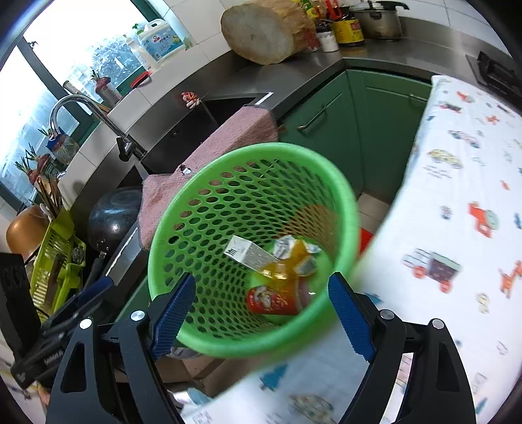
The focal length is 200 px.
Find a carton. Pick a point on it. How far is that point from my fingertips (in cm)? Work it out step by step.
Where the fingertips would meet: pixel (261, 277), depth ≈ 12.9 cm
Carton: pixel (248, 253), depth ≈ 33.5 cm
Forward = object depth - fingertip depth = 33.5 - 12.9 = 20.6 cm
Right of the fingertips ≈ -2.2 cm
Down from the fingertips ≈ 1.6 cm
Straight-line distance = √(forward² + right² + down²) = √(20.6² + (-2.2)² + 1.6²) = 20.8 cm
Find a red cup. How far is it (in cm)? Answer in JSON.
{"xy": [270, 299], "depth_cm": 33.0}
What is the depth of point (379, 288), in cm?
13.4
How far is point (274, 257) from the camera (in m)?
0.36
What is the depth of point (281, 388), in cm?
12.2
